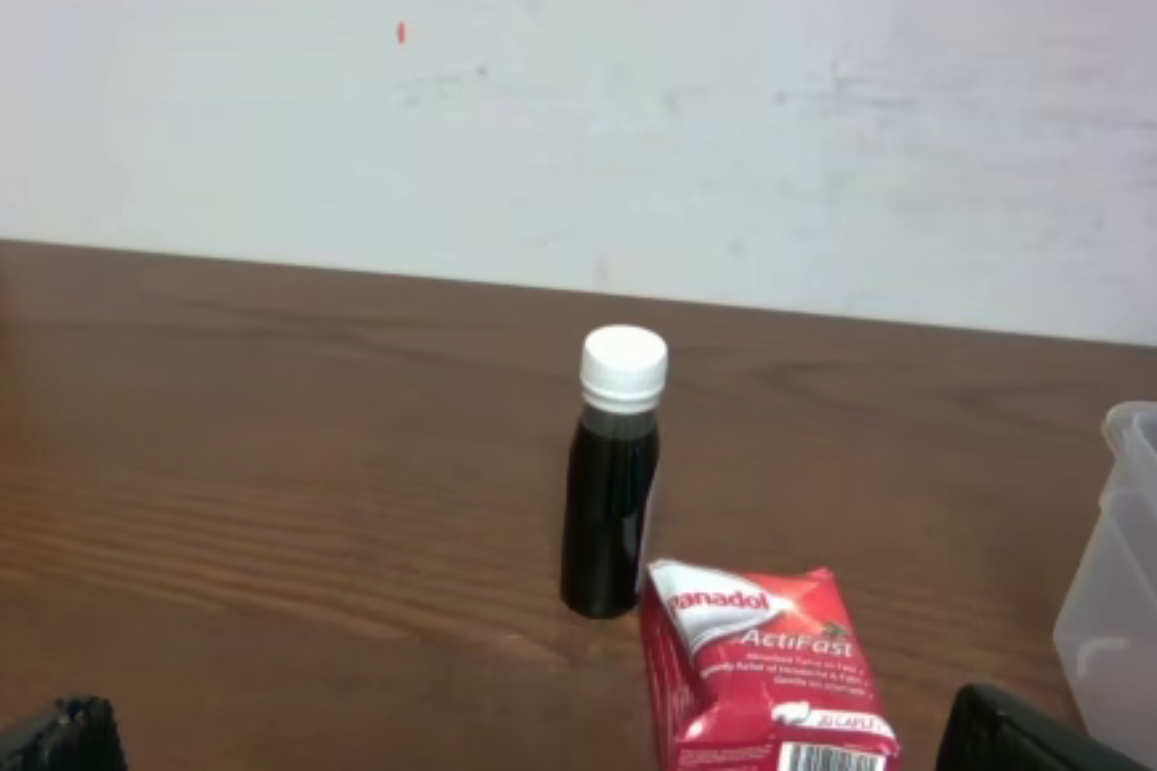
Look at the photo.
Does a 5.1 centimeters opening suffice to grasp the white cap across its width?
Answer:
yes
how far away is the white cap from the camera in this shot
Use cm.
Answer:
30.0
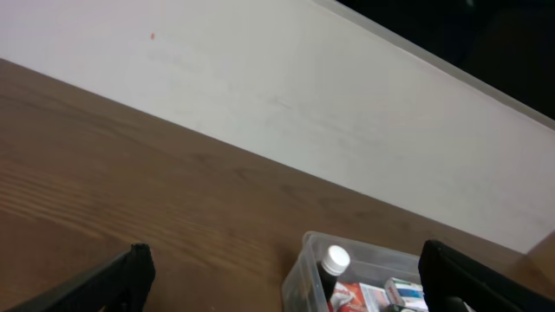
Does a 1.1 centimeters opening suffice to grasp the round white cap across its width?
Answer:
no
how far away is the container from the camera in this shot
Use cm.
Answer:
43.4
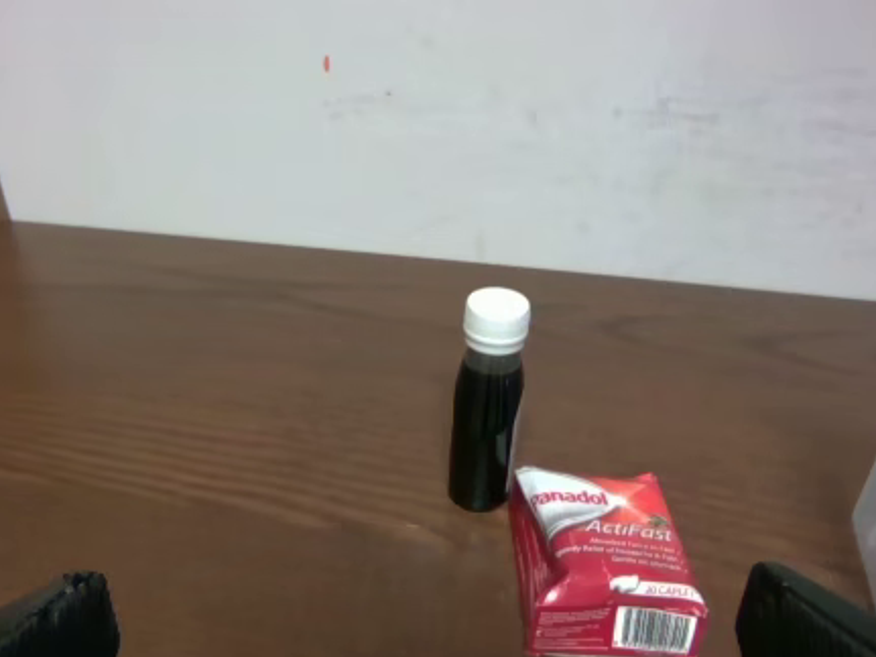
how far away is the white cap from the camera in this shot
Use cm.
Answer:
30.2
